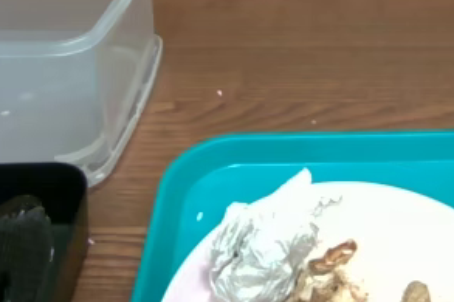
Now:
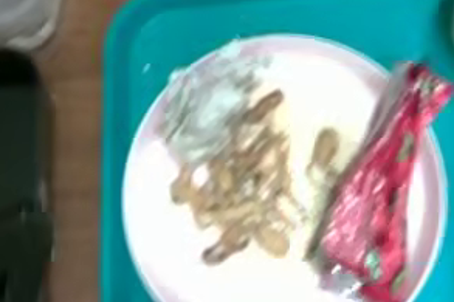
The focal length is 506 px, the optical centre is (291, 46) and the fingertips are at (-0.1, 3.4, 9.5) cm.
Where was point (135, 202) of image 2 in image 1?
out of view
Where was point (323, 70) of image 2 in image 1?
[407, 219]
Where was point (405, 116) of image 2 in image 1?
out of view
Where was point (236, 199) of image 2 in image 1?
out of view
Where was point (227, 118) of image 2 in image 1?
[289, 253]
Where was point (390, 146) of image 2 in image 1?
out of view
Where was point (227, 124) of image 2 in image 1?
[289, 260]
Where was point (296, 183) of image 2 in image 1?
out of view
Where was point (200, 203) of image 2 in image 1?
out of view
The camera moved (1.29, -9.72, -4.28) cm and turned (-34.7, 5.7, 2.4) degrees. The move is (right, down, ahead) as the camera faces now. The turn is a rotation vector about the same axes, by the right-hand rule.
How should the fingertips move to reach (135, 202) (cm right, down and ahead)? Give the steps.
In image 1: out of view, so can't triangulate
Estimated depth ≈ 28.7 cm
Right of the camera = (x - centre x) * depth / focal length = (135 - 291) * 28.7 / 506 = -8.8 cm
Down from the camera = (y - centre y) * depth / focal length = (202 - 46) * 28.7 / 506 = 8.8 cm
Offset = (right, down, depth) - fingertips = (-8.8, 8.8, 28.7) - (-0.1, 3.4, 9.5) = (-8.7, 5.4, 19.2) cm
Between the fingers? no
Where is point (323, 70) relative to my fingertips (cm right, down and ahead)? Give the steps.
In image 1: (407, 219)
Lens distortion: small
Without the rotation = (407, 219) rotated by (34.7, -5.7, -2.4) degrees = (353, -102)
Shift in y = -102 - 70 = -172 px
Pixels from centre = -102 - 46 = -148 px
Depth = (focal length * move down - pixels from centre * move ahead) / shift = (506 * (-9.72) - (-148) * (-4.28)) / (-172) = (-4918.32 - 633.44) / (-172) = -5551.76 / (-172) = 32.3 cm
Right of the camera = (x - centre x) * depth / focal length = (323 - 291) * 32.3 / 506 = 2.0 cm
Down from the camera = (y - centre y) * depth / focal length = (70 - 46) * 32.3 / 506 = 1.5 cm
Offset = (right, down, depth) - fingertips = (2.0, 1.5, 32.3) - (-0.1, 3.4, 9.5) = (2.1, -1.9, 22.8) cm
Between the fingers? no
